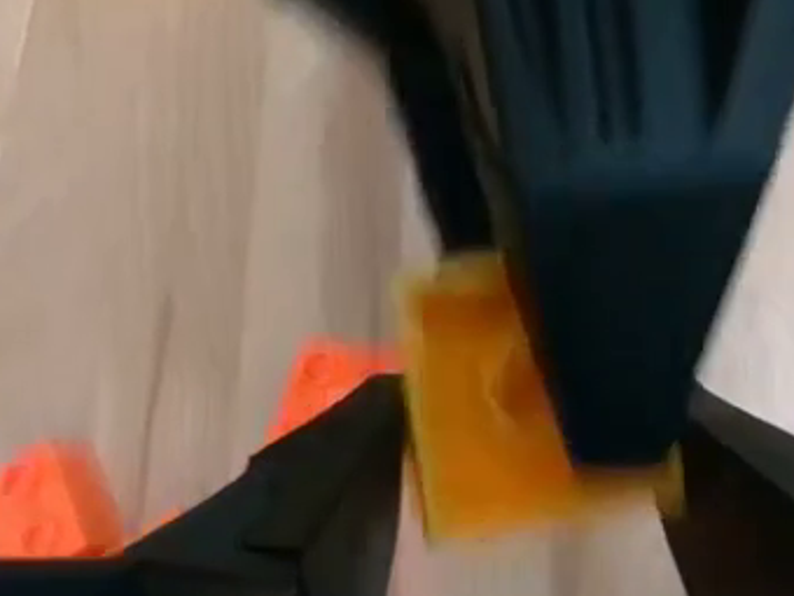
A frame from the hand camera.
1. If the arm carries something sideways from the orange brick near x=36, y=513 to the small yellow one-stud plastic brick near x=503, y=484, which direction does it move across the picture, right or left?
right
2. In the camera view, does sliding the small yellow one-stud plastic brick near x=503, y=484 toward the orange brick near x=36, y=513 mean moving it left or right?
left
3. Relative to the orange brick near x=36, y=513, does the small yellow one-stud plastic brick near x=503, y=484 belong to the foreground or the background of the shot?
the foreground
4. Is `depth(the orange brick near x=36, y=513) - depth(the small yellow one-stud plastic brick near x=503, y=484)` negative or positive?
positive
